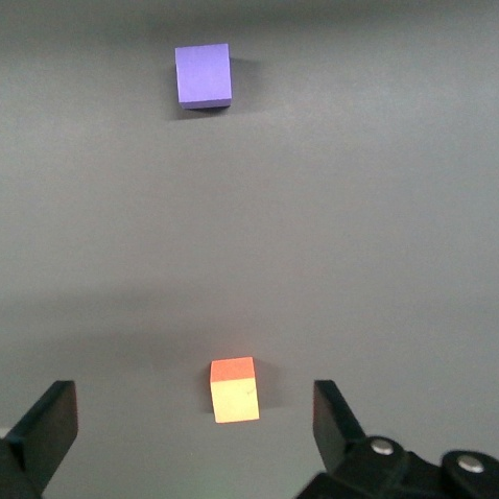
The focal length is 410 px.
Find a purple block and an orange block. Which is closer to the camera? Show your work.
Purple block: at (204, 74), depth ≈ 45.8 cm
Orange block: at (233, 390), depth ≈ 54.6 cm
Comparison: 45.8 < 54.6
Closer: purple block
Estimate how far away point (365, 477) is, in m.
0.094
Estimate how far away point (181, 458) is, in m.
0.629
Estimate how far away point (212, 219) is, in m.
0.549
